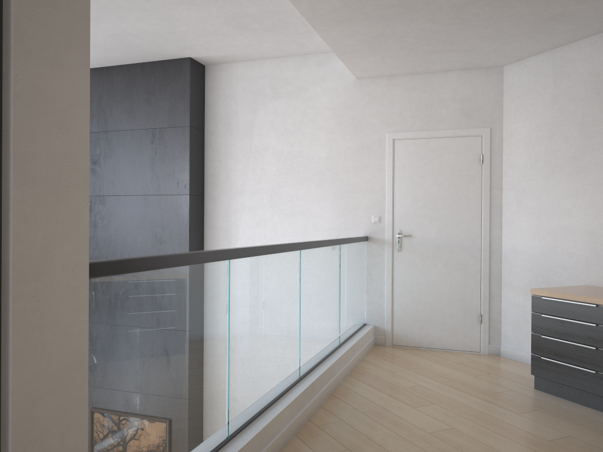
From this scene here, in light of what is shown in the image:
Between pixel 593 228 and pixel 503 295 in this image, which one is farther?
pixel 503 295

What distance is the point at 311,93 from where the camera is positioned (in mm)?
5485

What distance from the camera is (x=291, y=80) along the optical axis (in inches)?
219

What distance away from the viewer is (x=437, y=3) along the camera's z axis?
350 centimetres

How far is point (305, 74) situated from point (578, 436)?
407cm

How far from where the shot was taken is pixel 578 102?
418 cm

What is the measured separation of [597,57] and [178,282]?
147 inches

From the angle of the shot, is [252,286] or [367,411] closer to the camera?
[252,286]

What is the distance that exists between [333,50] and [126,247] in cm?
316

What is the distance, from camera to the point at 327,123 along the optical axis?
5.43 metres

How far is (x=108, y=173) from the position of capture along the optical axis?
19.5ft

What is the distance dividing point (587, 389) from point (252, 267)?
2437mm

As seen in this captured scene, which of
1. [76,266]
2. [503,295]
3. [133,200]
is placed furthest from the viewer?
[133,200]

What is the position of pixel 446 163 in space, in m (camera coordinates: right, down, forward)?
(1.40, -0.60, 5.04)

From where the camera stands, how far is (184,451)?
82.0 inches

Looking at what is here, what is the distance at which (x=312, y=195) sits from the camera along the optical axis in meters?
5.48

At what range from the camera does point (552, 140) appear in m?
4.39

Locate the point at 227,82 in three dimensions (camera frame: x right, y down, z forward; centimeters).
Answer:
(-83, -160, 581)

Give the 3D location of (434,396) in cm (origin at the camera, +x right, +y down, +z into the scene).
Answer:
(94, 121, 370)

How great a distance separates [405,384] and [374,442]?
1.12 metres

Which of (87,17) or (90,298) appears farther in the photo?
(90,298)

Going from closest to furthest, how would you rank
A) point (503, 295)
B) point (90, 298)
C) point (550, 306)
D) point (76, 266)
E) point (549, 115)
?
1. point (76, 266)
2. point (90, 298)
3. point (550, 306)
4. point (549, 115)
5. point (503, 295)

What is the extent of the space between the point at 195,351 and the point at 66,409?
0.82 meters
